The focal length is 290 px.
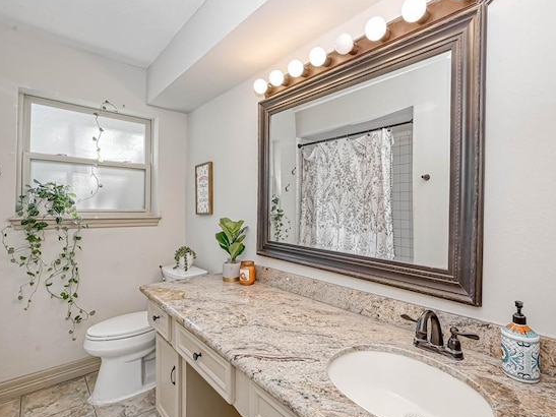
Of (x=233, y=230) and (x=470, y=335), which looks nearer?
(x=470, y=335)

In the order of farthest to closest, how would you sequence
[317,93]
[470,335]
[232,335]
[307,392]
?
[317,93] > [232,335] > [470,335] > [307,392]

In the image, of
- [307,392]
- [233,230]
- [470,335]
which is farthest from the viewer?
[233,230]

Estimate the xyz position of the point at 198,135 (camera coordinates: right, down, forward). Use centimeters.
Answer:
(-68, -62, 255)

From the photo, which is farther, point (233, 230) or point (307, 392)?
point (233, 230)

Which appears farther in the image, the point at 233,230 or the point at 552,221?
the point at 233,230

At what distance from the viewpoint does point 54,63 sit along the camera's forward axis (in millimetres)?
2092

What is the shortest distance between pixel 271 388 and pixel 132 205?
7.30ft

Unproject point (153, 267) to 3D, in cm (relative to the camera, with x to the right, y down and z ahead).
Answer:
(-106, 51, 255)

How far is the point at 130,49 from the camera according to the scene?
2165 millimetres

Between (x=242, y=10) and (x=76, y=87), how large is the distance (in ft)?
5.02

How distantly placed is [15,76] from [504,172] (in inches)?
108

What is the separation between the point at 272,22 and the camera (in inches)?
53.2

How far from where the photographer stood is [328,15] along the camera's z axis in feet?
4.22

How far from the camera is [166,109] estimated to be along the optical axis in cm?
261

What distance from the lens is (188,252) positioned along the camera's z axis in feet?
7.84

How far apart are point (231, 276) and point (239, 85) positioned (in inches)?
50.9

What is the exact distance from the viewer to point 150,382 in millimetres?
2088

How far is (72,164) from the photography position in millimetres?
2262

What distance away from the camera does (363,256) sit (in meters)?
1.24

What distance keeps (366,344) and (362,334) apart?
80mm

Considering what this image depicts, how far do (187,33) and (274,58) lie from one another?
62 centimetres

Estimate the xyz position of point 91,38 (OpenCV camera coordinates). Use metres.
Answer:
(-1.26, -1.16, 2.04)
